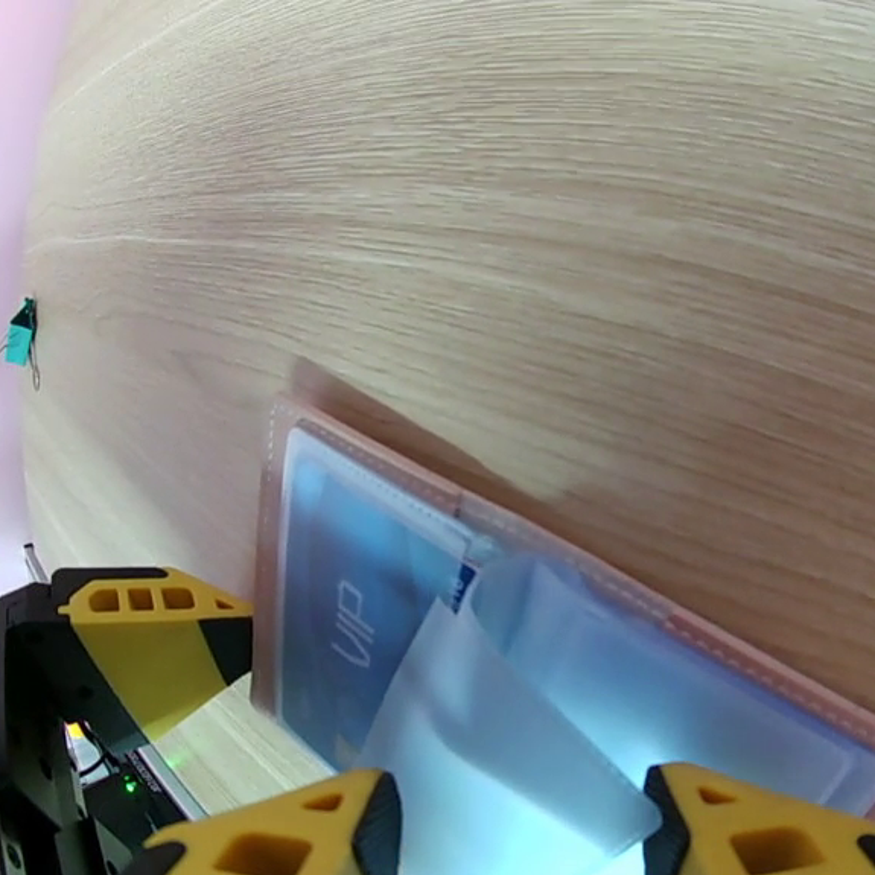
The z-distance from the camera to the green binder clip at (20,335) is 32.2cm.
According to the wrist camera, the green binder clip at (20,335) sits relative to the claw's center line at 2.2cm up.
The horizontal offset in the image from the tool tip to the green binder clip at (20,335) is 33.4cm to the left.
